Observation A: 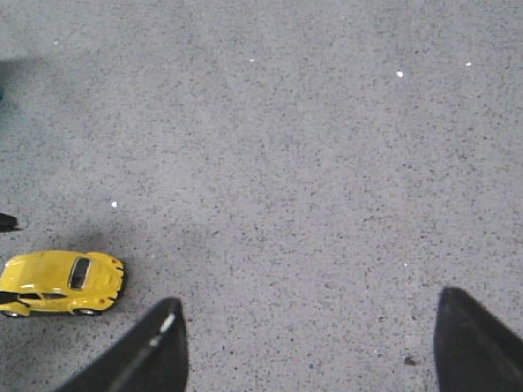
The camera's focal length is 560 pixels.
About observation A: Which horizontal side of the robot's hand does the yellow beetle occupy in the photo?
Left
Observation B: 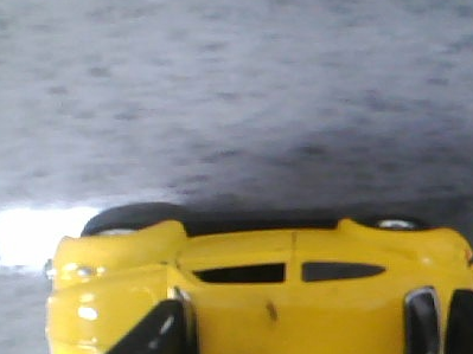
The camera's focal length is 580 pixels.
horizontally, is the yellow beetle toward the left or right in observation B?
Right
